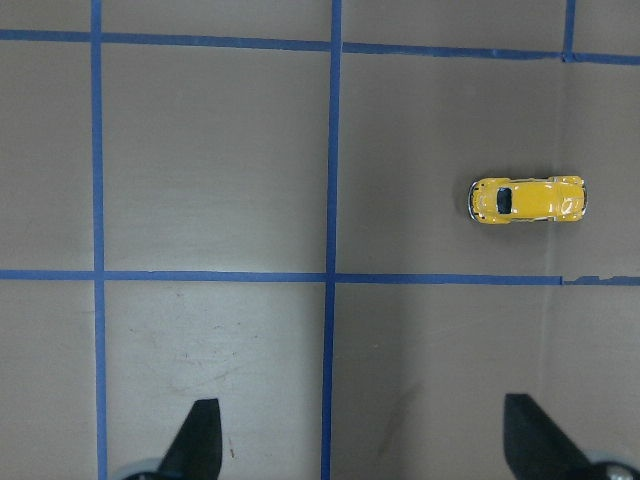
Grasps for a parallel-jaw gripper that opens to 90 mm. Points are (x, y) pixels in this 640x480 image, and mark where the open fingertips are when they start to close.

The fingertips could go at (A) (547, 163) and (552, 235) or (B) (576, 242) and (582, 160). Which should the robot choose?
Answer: A

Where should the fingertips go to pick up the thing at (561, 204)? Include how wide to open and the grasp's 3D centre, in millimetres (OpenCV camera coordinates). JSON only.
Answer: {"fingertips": [[526, 230], [528, 169]], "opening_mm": 64, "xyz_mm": [217, -44, 491]}

